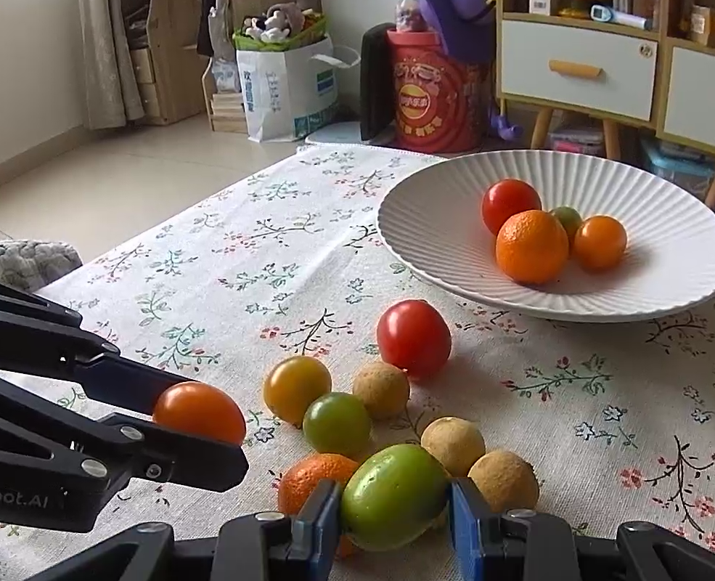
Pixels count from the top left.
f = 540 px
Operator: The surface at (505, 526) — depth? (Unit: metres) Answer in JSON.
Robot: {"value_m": 0.096}
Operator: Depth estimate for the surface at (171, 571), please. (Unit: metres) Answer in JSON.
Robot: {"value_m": 0.081}
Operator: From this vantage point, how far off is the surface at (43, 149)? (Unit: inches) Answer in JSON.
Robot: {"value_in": 78.0}
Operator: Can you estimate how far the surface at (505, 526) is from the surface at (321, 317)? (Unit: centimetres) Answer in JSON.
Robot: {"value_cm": 21.0}
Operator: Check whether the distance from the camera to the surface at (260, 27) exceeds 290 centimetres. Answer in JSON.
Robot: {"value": false}
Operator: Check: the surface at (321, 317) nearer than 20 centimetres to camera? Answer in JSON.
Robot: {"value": false}
